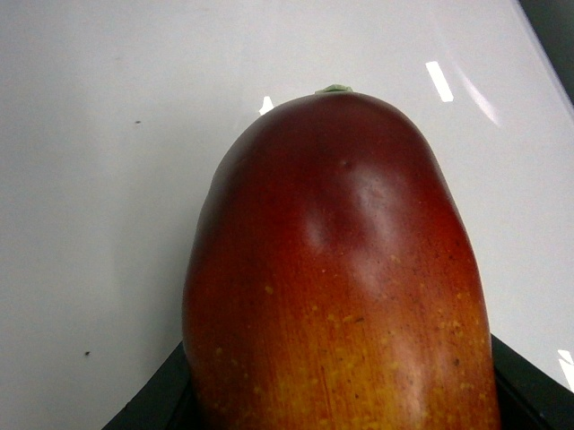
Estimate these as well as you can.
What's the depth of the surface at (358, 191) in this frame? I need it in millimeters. 67 millimetres
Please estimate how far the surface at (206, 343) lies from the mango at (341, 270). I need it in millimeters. 26 millimetres
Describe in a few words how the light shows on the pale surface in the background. Bright, glossy reflections
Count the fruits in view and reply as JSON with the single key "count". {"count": 1}
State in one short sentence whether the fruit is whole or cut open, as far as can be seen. The visible part of the fruit is whole and uncut.
